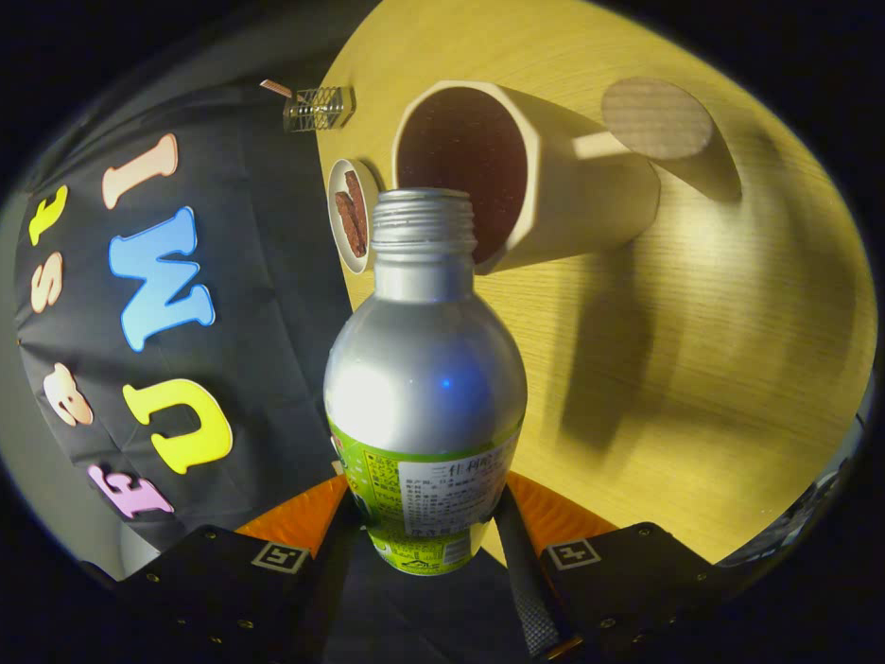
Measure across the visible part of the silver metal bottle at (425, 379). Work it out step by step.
Real size ≈ 5.8 cm
Endpoints: (330, 355), (525, 405)
Size in pixels = √((525 − 330)² + (405 − 355)²) = 201 px
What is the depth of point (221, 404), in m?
0.662
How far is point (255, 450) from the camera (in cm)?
71.2
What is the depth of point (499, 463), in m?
0.091
